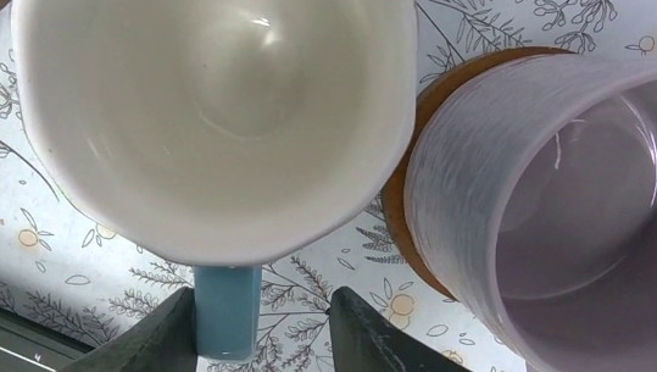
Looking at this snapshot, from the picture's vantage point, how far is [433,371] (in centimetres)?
8.5

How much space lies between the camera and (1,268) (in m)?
0.225

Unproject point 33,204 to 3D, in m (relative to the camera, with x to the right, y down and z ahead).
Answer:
(-0.132, 0.008, 0.222)

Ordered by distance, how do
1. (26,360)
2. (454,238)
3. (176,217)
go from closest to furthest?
(176,217)
(454,238)
(26,360)

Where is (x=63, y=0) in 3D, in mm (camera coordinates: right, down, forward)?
(-52, -37, 101)

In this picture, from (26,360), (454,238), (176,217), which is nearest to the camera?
(176,217)

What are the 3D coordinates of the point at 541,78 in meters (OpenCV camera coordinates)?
(0.061, -0.031, 0.165)

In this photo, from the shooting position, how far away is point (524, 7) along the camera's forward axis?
0.745 ft

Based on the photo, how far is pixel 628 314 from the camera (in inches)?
7.72

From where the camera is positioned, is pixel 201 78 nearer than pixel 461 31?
Yes

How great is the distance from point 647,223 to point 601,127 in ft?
0.142

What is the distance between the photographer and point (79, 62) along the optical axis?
10.7 cm

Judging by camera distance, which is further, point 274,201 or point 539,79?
point 539,79

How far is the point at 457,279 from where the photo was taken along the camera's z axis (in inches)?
6.61

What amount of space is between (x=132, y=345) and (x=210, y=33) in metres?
0.075

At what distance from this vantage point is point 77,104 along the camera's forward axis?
0.107 meters

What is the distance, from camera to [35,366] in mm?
213

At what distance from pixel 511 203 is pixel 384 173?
0.429ft

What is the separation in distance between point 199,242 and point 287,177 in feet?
0.081

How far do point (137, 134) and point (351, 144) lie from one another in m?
0.048

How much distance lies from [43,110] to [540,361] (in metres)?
0.139

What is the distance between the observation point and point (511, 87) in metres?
0.176

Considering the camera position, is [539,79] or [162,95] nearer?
[162,95]
